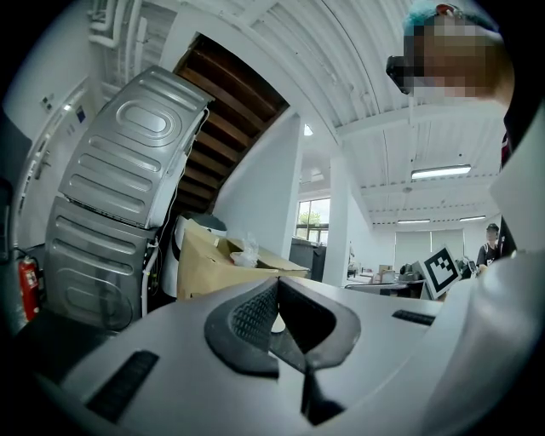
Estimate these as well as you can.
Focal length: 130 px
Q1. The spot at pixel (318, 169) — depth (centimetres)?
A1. 352 cm

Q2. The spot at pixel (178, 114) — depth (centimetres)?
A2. 48 cm

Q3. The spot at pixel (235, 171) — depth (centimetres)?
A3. 210 cm

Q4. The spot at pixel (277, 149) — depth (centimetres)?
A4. 142 cm

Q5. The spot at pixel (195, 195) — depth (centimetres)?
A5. 197 cm

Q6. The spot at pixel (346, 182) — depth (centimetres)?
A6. 162 cm

